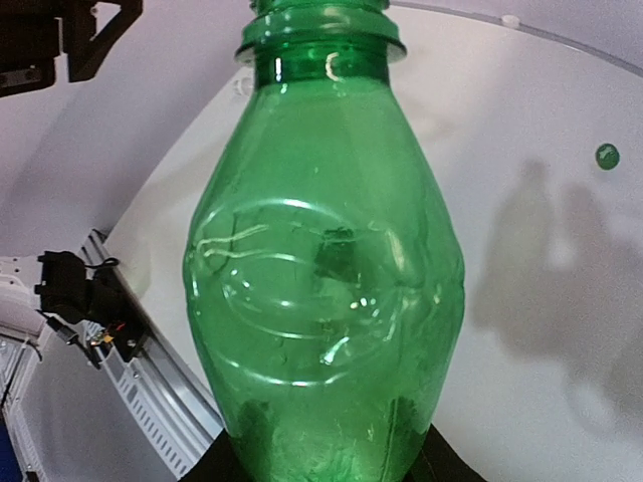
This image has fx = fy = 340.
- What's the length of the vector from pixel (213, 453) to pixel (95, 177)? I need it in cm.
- 65.8 cm
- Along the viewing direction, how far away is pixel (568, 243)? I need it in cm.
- 29.6 cm
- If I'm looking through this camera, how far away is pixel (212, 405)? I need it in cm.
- 36.4 cm
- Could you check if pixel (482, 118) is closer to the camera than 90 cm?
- yes
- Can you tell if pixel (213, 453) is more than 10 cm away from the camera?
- no
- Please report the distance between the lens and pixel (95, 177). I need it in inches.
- 21.6 in
